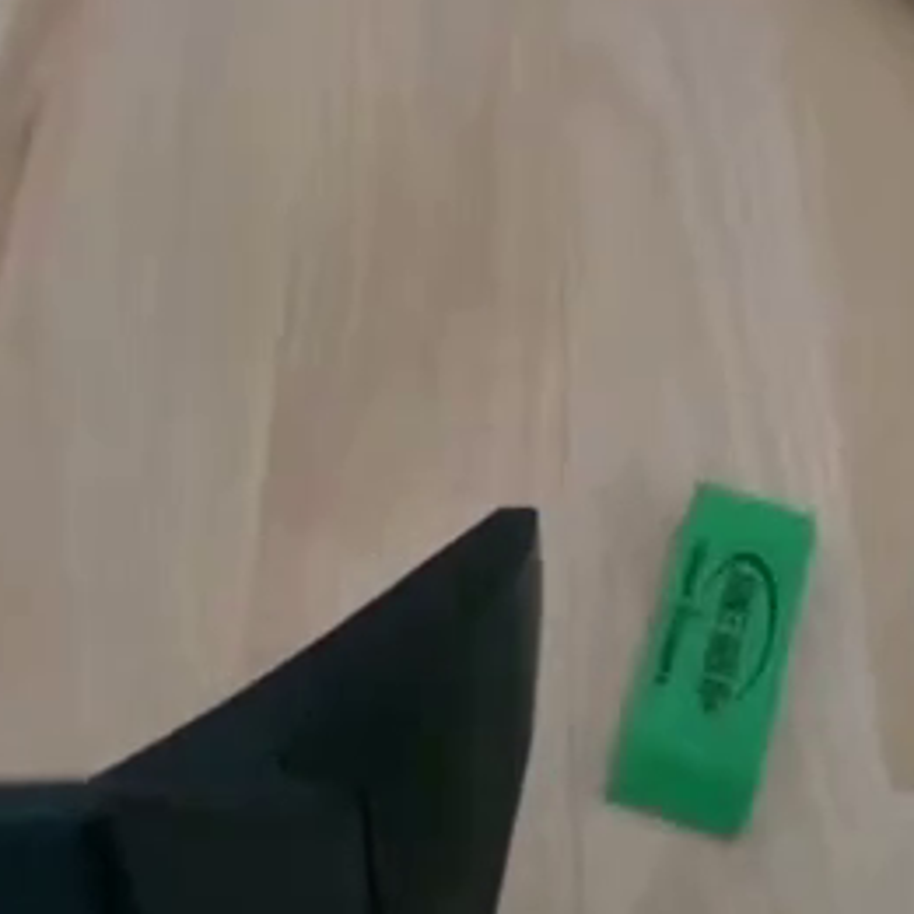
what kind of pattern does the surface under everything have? light wood grain
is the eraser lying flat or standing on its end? lying flat
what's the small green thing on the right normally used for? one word erasing
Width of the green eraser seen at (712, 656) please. 0.8in
